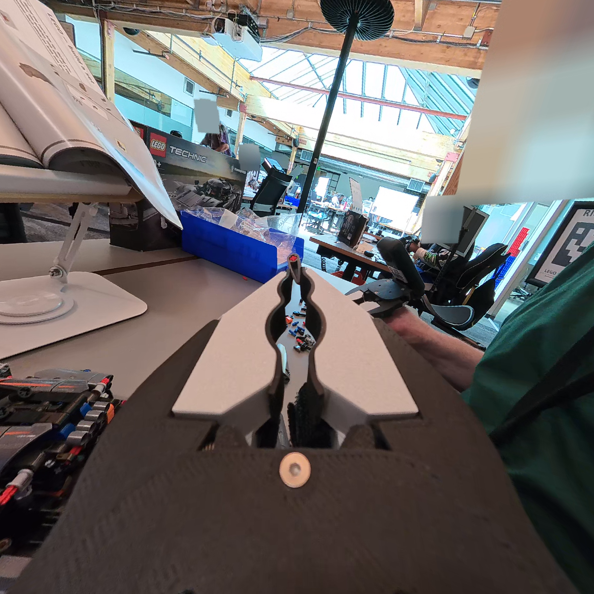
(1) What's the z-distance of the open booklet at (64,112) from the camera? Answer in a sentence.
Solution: I'd say 25.2 cm.
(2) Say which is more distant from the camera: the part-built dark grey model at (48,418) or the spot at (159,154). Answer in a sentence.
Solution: The spot at (159,154) sits farther back.
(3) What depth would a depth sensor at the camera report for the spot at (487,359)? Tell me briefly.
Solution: Approximately 29.9 cm.
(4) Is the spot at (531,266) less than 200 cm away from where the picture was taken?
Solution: No.
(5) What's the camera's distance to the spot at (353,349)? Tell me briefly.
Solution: Roughly 8.2 cm.
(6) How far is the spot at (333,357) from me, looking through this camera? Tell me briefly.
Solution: Maybe 7.9 cm.
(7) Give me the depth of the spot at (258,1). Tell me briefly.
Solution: Roughly 377.6 cm from the viewpoint.
